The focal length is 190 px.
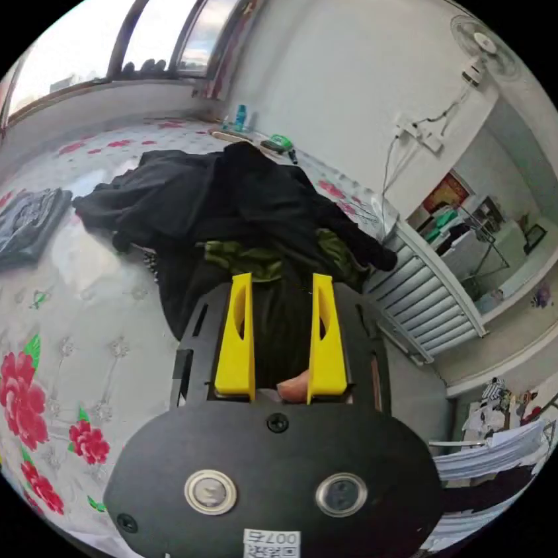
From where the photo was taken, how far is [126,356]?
0.243 meters

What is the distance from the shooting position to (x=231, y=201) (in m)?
0.363

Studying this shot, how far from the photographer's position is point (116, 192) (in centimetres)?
31.3

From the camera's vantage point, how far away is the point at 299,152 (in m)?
1.151

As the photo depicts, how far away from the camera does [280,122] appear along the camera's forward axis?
109.1cm

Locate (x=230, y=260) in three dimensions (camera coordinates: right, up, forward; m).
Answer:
(-0.086, 0.034, 0.322)

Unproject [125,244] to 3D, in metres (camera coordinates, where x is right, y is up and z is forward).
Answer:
(-0.351, 0.080, 0.332)

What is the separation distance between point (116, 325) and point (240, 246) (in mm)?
291

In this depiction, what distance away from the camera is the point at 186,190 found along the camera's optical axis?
32.6cm

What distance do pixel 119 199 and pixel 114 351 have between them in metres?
0.325

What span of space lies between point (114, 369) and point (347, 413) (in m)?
0.370

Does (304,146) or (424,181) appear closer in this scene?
(424,181)

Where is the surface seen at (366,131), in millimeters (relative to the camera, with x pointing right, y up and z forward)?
(534, 869, 835)

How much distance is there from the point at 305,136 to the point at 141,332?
142.4 centimetres

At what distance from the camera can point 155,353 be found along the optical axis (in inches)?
10.69

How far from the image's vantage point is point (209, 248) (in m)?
0.306

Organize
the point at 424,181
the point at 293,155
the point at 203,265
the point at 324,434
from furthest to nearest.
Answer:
1. the point at 293,155
2. the point at 424,181
3. the point at 203,265
4. the point at 324,434

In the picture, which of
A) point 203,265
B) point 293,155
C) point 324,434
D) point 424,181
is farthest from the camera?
point 293,155

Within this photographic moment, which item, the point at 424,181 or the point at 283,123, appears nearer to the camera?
the point at 424,181

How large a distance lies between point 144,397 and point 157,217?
325 mm

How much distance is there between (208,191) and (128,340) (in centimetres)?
32.8

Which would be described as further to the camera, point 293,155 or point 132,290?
point 293,155

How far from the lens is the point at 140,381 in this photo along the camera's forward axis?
0.233 m
